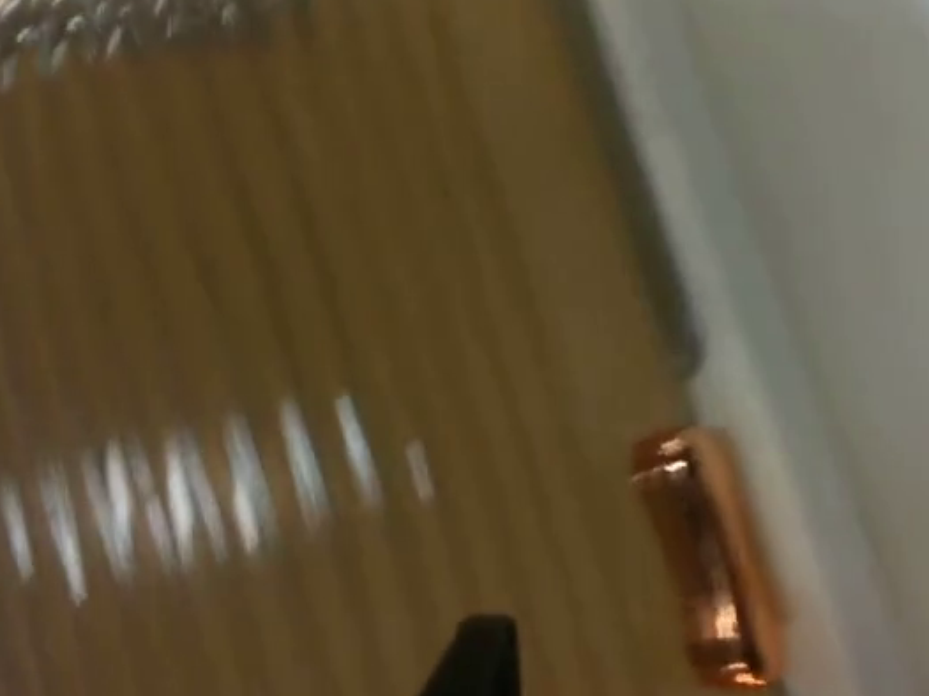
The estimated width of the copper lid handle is 15 mm.
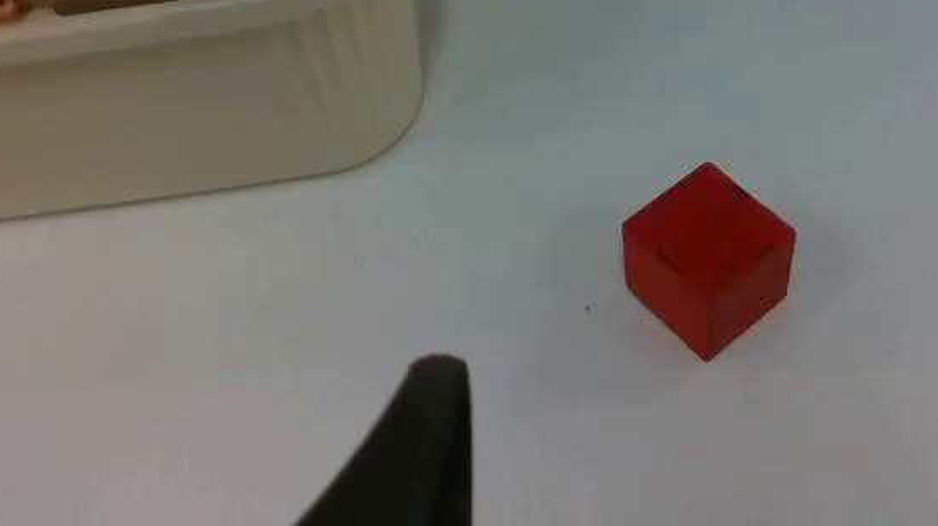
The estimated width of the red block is 67 mm.
